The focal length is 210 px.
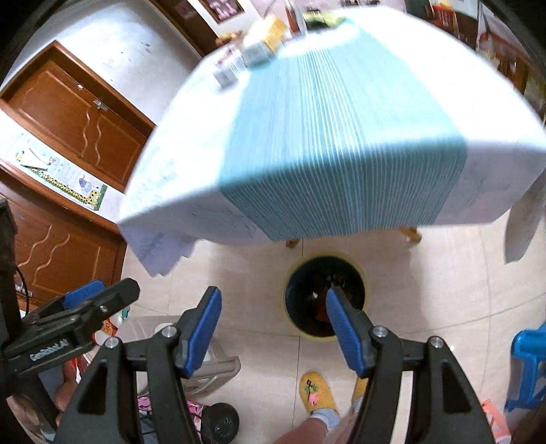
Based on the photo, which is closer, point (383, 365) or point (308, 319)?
point (383, 365)

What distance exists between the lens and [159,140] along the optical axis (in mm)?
320

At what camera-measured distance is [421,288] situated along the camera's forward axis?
0.59 metres

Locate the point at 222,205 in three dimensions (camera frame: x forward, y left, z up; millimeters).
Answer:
(209, 52, 31)

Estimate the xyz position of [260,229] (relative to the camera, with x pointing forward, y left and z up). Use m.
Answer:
(0.256, 0.016, 0.007)

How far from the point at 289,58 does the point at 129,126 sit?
230.3 cm

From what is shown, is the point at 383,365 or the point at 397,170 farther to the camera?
the point at 397,170

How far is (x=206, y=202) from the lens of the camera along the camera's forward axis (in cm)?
20.9

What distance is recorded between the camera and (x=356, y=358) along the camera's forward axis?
68 millimetres

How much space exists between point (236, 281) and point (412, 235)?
752 mm

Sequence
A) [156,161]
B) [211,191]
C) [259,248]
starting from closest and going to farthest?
[211,191] → [156,161] → [259,248]

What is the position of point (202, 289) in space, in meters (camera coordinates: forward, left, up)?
(0.991, 0.362, -0.274)

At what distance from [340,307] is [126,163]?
2352mm

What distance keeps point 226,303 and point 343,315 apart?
893 millimetres

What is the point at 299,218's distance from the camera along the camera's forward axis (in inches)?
8.85

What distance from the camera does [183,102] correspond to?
1.160ft

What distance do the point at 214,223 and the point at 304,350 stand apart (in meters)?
0.66

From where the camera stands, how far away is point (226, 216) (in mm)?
228

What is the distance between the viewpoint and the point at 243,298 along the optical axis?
87.9cm

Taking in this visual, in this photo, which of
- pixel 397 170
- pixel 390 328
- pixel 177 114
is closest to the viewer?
pixel 397 170

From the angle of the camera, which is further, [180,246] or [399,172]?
[180,246]

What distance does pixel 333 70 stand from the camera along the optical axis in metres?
0.19

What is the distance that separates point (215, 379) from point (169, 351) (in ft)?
2.77
